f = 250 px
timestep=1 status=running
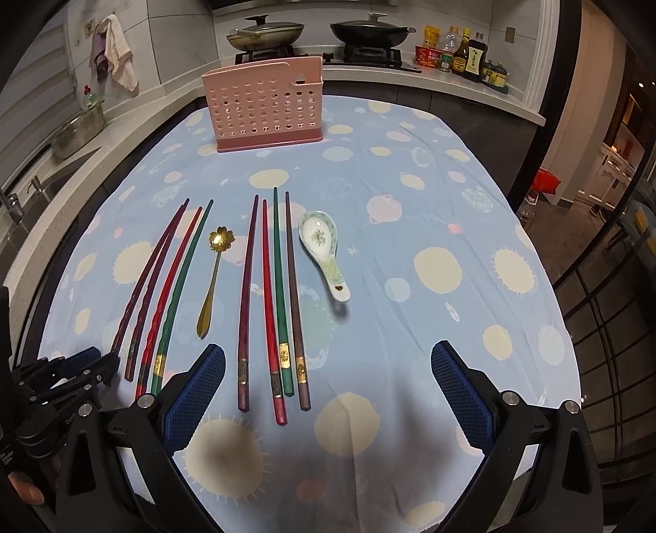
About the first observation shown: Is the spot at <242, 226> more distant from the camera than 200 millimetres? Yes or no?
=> yes
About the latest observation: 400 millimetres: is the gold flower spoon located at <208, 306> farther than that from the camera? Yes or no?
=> no
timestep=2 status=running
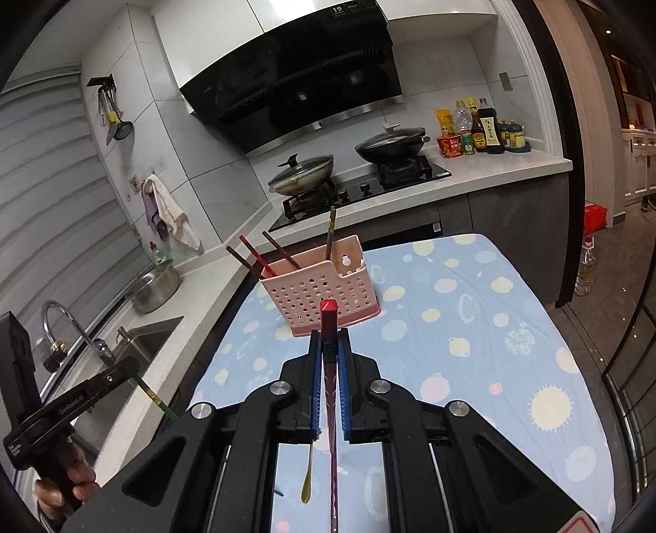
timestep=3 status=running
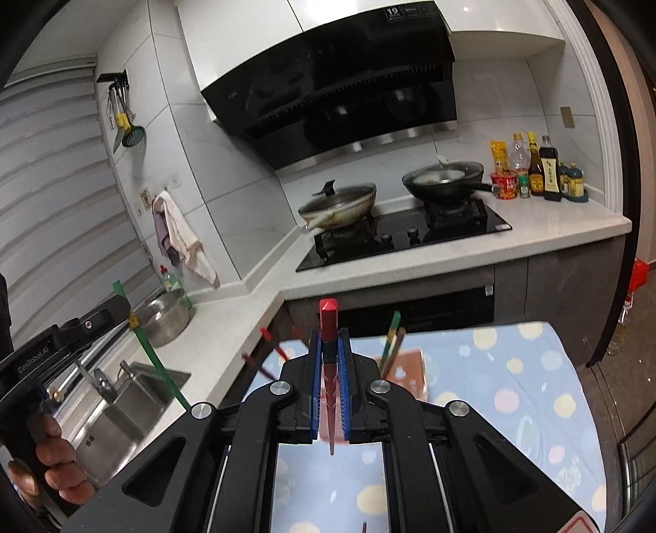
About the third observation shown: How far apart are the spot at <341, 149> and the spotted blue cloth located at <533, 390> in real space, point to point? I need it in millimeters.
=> 1097 millimetres
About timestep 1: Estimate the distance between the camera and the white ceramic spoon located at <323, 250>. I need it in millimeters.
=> 238 millimetres
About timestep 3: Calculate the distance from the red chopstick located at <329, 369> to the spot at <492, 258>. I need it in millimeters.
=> 664 millimetres
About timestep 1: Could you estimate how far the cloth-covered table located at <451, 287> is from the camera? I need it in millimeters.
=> 220 millimetres
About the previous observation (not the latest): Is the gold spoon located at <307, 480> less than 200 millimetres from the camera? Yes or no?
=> no
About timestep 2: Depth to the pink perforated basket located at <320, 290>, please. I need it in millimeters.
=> 436 millimetres
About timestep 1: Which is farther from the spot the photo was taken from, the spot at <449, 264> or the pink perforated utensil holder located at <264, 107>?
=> the pink perforated utensil holder located at <264, 107>
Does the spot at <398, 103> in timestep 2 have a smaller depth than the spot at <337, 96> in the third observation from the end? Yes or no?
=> no
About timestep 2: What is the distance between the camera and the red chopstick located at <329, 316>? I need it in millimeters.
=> 105 millimetres
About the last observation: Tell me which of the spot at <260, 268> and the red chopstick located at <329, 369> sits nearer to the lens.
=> the red chopstick located at <329, 369>
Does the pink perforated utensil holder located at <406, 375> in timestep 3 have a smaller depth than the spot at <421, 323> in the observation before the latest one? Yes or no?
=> yes
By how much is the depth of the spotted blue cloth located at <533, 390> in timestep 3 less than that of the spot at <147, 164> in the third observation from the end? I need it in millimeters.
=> 77 millimetres
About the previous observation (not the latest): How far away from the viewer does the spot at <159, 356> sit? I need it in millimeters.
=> 514 millimetres
